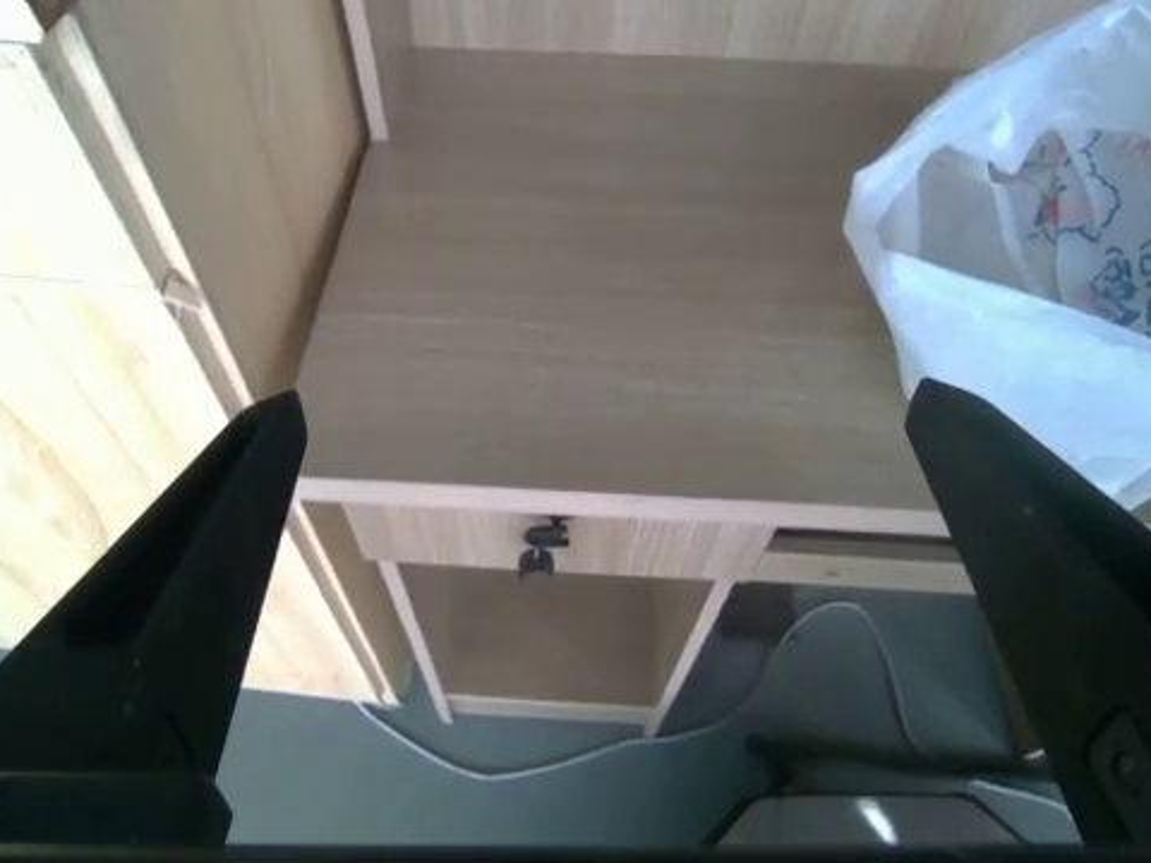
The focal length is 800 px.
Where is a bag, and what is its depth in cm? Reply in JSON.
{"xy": [1082, 226], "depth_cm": 57.3}
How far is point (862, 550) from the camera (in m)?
0.56
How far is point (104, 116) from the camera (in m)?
0.35
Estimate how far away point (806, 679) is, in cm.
112.1
